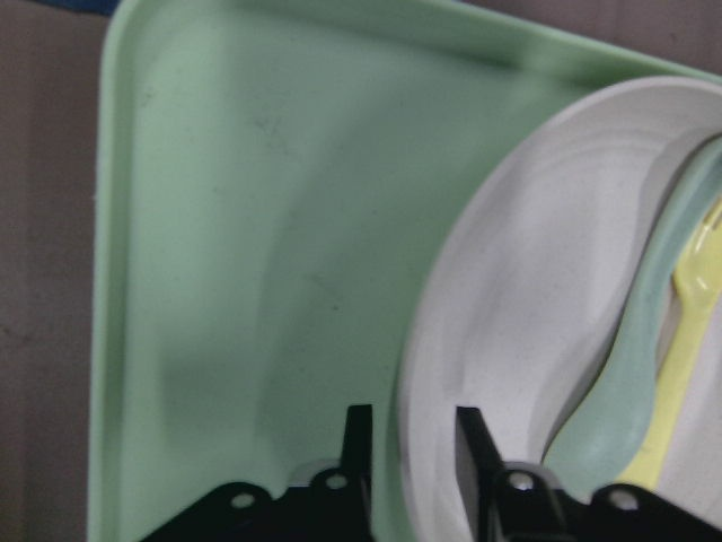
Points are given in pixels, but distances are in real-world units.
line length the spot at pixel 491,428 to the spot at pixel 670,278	9.8cm
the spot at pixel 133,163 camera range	15.1cm
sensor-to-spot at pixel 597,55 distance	19.9cm
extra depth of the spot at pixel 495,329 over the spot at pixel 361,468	7.8cm
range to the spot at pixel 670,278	21.5cm
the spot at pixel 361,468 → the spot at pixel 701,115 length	18.2cm
